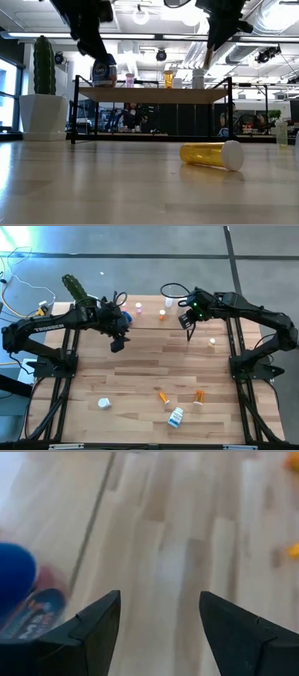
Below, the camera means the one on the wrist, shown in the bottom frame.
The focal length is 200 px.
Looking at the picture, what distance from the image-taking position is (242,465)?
0.395 meters

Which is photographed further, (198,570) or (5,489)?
(198,570)

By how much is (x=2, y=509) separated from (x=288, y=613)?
39.2 cm

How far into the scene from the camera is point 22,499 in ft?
0.590

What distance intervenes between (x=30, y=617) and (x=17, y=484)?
5.13 inches

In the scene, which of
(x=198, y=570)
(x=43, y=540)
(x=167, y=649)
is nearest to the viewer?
(x=43, y=540)

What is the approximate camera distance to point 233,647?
0.075m

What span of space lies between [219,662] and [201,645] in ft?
0.739

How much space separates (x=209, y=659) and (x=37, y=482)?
304 millimetres

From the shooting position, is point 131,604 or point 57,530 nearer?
point 57,530

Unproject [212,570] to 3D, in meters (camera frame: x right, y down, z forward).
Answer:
(0.102, 0.009, 0.328)

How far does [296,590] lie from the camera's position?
0.325 m

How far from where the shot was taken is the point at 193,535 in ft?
1.127

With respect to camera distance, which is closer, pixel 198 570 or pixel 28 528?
pixel 28 528

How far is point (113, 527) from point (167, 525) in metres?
0.093

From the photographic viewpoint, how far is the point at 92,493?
0.612ft

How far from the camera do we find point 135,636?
0.291 m

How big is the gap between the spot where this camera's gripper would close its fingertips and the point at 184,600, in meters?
0.209

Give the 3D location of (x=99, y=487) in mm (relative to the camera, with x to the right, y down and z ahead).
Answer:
(-46, -72, 189)

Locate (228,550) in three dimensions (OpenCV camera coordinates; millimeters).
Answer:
(132, -22, 339)

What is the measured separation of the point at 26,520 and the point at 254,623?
18.7 centimetres

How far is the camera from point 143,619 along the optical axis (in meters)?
0.299

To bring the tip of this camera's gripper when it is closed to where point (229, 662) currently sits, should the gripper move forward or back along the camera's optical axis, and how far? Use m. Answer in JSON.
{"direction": "back", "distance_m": 0.031}

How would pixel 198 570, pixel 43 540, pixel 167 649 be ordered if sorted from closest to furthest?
1. pixel 43 540
2. pixel 167 649
3. pixel 198 570

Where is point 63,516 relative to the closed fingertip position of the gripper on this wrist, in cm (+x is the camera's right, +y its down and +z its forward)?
(-8.4, -6.2, 6.8)

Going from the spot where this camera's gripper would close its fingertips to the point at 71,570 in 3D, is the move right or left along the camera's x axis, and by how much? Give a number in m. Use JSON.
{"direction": "left", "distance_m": 0.072}

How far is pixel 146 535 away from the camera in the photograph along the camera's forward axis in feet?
1.112
